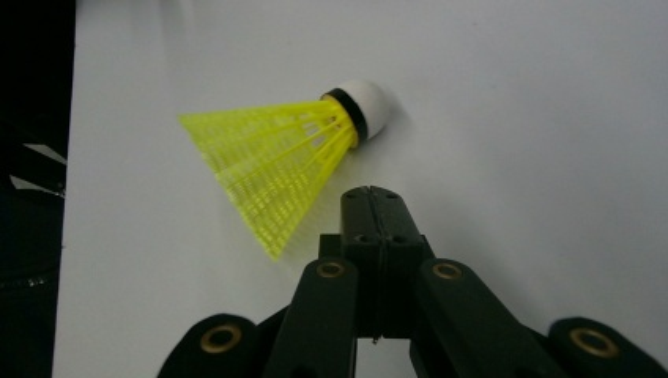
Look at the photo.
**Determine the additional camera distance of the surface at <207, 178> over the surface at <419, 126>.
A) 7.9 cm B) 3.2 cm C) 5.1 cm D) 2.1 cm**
B

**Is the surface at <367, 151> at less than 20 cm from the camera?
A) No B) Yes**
B

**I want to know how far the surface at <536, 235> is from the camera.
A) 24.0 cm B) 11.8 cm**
B

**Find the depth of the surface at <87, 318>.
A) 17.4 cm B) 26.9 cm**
A

